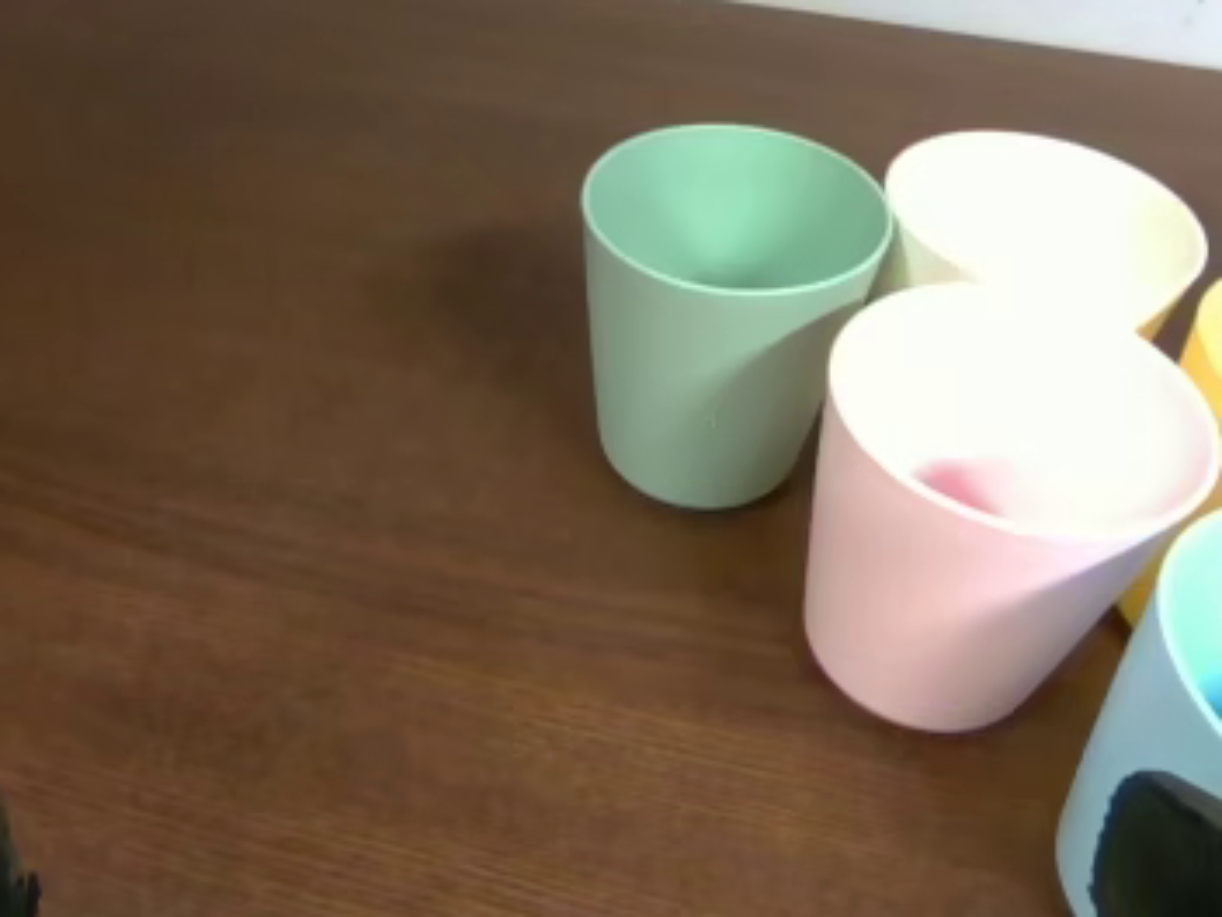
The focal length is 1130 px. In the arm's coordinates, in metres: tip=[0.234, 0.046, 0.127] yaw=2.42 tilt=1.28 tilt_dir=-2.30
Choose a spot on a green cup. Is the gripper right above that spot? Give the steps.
Green cup: pixel (734, 213)
Where the gripper would land: below the image
Gap right in the image ~ 0.047 m
Gap up in the image ~ 0.224 m
Image right, in the arm's axes = (cos(yaw), sin(yaw)) = (cos(2.42), sin(2.42)) = (-0.751, 0.661)
Image up, in the arm's axes = (-sin(yaw), cos(yaw)) = (-0.661, -0.751)
Move = gap right * image right + gap up * image up = 0.047 * (-0.751, 0.661) + 0.224 * (-0.661, -0.751) = (-0.183, -0.137) m
New position = tip + move = (0.234, 0.046) + (-0.183, -0.137) = (0.051, -0.091) m
Distance to move = sqrt((-0.183)**2 + (-0.137)**2) = 0.229 m
Lined up (within 0.02 m)? 0.229 >= 0.02, so no
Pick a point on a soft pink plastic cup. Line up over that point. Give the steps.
Soft pink plastic cup: pixel (1022, 449)
Where the gripper would land: below the image
Gap right in the image ~ 0.112 m
Gap up in the image ~ 0.150 m
Image right, in the arm's axes = (cos(yaw), sin(yaw)) = (cos(2.42), sin(2.42)) = (-0.751, 0.661)
Image up, in the arm's axes = (-sin(yaw), cos(yaw)) = (-0.661, -0.751)
Move = gap right * image right + gap up * image up = 0.112 * (-0.751, 0.661) + 0.150 * (-0.661, -0.751) = (-0.183, -0.039) m
New position = tip + move = (0.234, 0.046) + (-0.183, -0.039) = (0.051, 0.007) m
Distance to move = sqrt((-0.183)**2 + (-0.039)**2) = 0.187 m
Lined up already (within 0.02 m)? 0.187 >= 0.02, so no
